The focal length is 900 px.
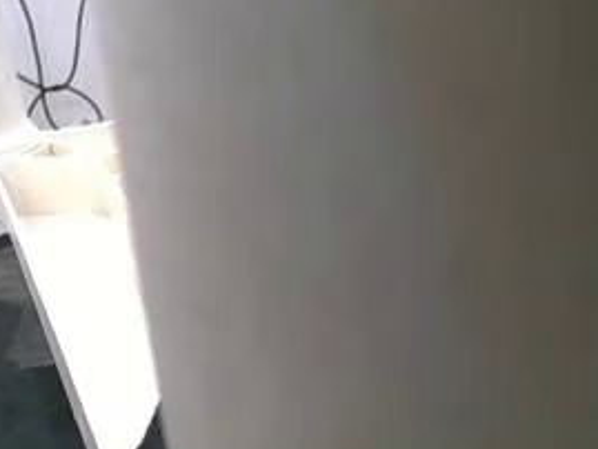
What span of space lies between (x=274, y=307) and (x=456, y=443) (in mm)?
13

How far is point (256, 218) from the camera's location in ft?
0.173

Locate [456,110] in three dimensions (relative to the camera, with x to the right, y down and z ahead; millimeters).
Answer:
(8, -6, 45)

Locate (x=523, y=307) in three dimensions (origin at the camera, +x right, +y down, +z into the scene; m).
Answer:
(0.012, 0.005, 0.047)

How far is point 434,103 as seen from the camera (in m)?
0.046

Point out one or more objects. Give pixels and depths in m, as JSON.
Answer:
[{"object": "leg", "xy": [552, 174], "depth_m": 0.045}]

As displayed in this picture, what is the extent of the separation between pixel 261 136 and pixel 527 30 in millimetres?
16

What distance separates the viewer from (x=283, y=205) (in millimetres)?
51

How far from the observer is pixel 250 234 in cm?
5.3

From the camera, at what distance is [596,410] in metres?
0.049

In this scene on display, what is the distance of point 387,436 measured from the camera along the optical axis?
0.053 metres

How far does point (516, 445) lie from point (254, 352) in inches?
0.67

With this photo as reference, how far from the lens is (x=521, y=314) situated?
4.8 centimetres

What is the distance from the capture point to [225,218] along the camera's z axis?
0.178 ft
